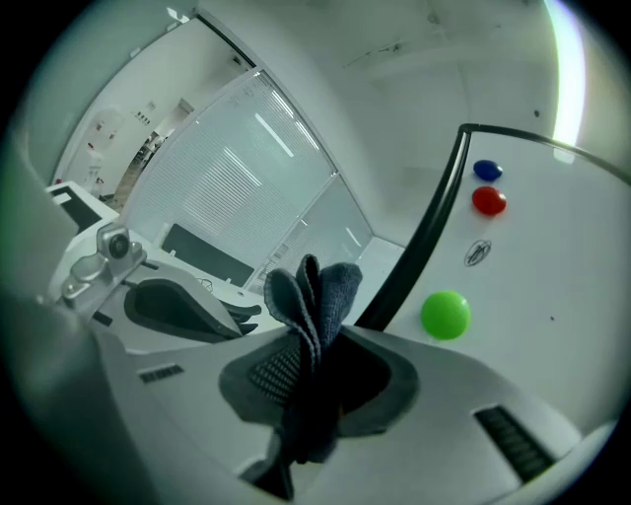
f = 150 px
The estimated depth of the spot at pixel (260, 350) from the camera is 0.064 m.
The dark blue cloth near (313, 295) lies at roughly 0.097 m from the camera.
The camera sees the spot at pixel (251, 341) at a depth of 0.070 m.
